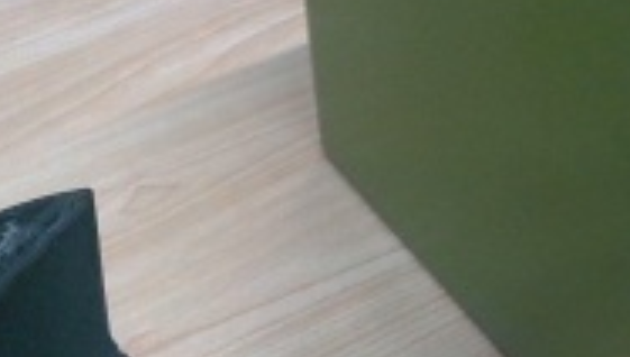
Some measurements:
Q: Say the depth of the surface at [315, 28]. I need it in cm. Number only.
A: 23.0
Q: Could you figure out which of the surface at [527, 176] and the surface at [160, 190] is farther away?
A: surface at [160, 190]
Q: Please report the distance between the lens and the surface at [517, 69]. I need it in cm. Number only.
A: 14.7
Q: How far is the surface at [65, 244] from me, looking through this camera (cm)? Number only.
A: 8.4
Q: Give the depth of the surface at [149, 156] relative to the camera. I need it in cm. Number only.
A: 28.3
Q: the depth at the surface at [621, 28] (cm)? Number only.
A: 11.7
